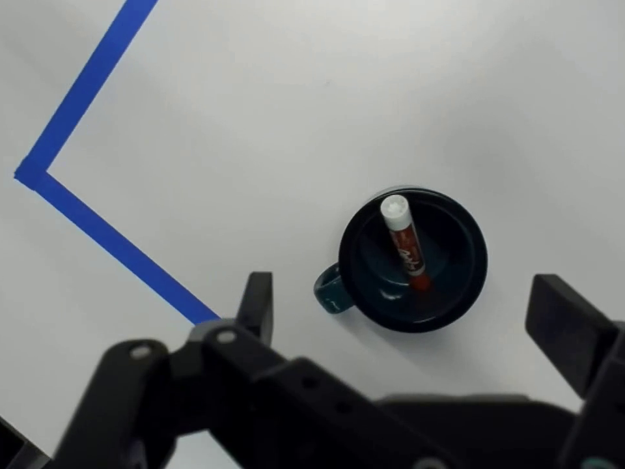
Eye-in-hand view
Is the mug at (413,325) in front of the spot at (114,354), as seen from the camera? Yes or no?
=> no
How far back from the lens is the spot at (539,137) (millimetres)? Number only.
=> 391
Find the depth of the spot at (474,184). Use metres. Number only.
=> 0.405
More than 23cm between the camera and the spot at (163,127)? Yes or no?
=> yes
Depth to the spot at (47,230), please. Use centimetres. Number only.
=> 47.5
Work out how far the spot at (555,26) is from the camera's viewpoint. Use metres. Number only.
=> 0.374
